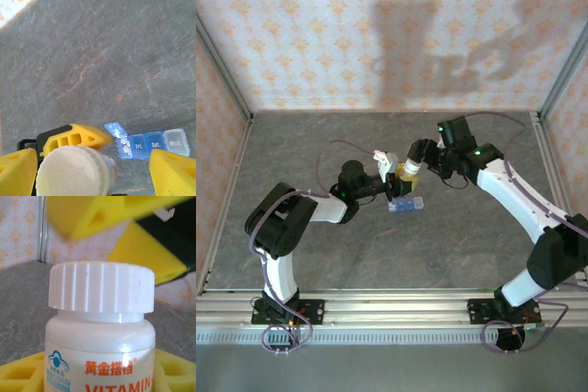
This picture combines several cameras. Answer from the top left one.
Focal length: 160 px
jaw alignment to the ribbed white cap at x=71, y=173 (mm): 13 left / 8 down
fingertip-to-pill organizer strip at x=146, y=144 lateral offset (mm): 87 right
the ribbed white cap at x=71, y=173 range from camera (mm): 92
